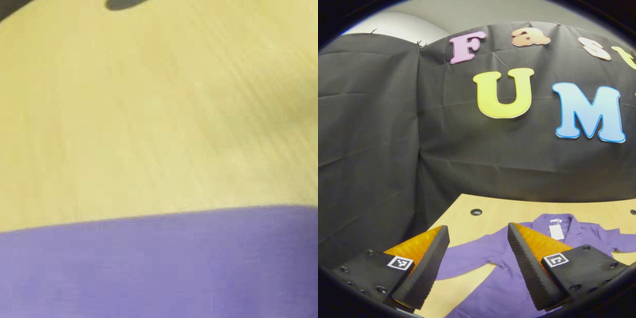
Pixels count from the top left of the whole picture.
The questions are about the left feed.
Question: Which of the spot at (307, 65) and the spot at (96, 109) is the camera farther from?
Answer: The spot at (96, 109).

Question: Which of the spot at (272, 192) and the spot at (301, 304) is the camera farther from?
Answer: The spot at (272, 192).

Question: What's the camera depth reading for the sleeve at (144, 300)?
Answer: Approximately 0.143 meters.

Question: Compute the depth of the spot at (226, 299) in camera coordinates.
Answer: Approximately 0.128 meters.

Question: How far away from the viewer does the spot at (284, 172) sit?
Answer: Approximately 0.145 meters.

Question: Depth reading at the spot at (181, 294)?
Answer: Approximately 0.137 meters.

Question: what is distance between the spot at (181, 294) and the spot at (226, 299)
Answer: Approximately 0.021 meters.

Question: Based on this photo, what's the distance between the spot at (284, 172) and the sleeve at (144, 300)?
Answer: Approximately 0.094 meters.

